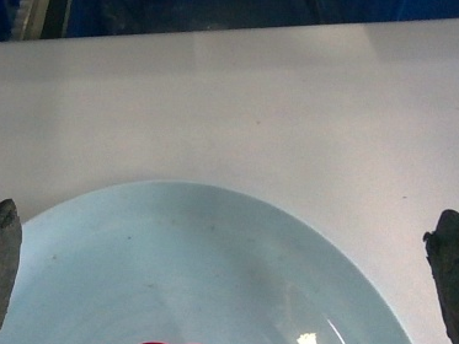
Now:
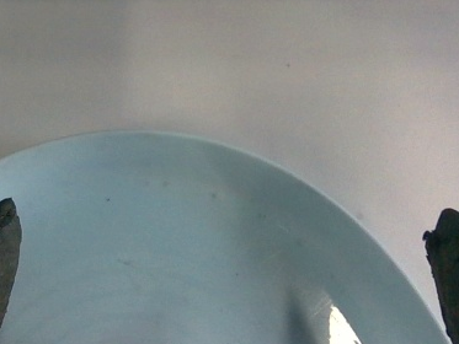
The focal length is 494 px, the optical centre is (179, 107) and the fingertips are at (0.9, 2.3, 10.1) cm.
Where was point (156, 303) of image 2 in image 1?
[176, 314]
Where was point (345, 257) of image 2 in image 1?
[319, 266]
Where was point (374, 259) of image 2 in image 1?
[342, 267]
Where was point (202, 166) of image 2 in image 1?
[202, 205]
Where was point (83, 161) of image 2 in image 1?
[107, 208]
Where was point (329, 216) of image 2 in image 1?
[305, 236]
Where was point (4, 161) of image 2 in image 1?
[48, 212]
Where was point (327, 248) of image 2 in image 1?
[305, 261]
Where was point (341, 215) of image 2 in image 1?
[313, 233]
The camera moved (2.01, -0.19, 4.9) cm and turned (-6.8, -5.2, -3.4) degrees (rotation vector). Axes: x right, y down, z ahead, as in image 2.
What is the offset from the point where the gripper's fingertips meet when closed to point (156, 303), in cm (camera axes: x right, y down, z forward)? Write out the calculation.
Match in image 1: (176, 314)
Lens distortion: small
Corrected for the turn = (176, 314) rotated by (6.8, 5.2, 3.4) degrees = (210, 249)
Disparity in x = 210 - 156 = 54 px
Pixels from centre = 210 - 179 = 31 px
Depth = (focal length * move right - pixels from centre * move ahead) / disparity = (494 * 2.01 - 31 * 4.9) / 54 = (992.94 - 151.9) / 54 = 841.04 / 54 = 15.6 cm
Right of the camera = (x - centre x) * depth / focal length = (156 - 179) * 15.6 / 494 = -0.7 cm
Down from the camera = (y - centre y) * depth / focal length = (303 - 107) * 15.6 / 494 = 6.2 cm
Offset = (right, down, depth) - fingertips = (-0.7, 6.2, 15.6) - (0.9, 2.3, 10.1) = (-1.6, 3.9, 5.5) cm
If I closed now, would that point be between the fingertips? no
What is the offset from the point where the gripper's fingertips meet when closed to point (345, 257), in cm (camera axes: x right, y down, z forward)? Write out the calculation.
Match in image 1: (319, 266)
Lens distortion: small
Corrected for the turn = (319, 266) rotated by (6.8, 5.2, 3.4) degrees = (355, 216)
Disparity in y = 216 - 257 = -41 px
Pixels from centre = 216 - 107 = 109 px
Depth = (focal length * move down - pixels from centre * move ahead) / disparity = (494 * (-0.19) - 109 * 4.9) / (-41) = (-93.86 - 534.1) / (-41) = -627.96 / (-41) = 15.3 cm
Right of the camera = (x - centre x) * depth / focal length = (345 - 179) * 15.3 / 494 = 5.1 cm
Down from the camera = (y - centre y) * depth / focal length = (257 - 107) * 15.3 / 494 = 4.6 cm
Offset = (right, down, depth) - fingertips = (5.1, 4.6, 15.3) - (0.9, 2.3, 10.1) = (4.2, 2.3, 5.2) cm
If I closed now, would that point be between the fingertips? no
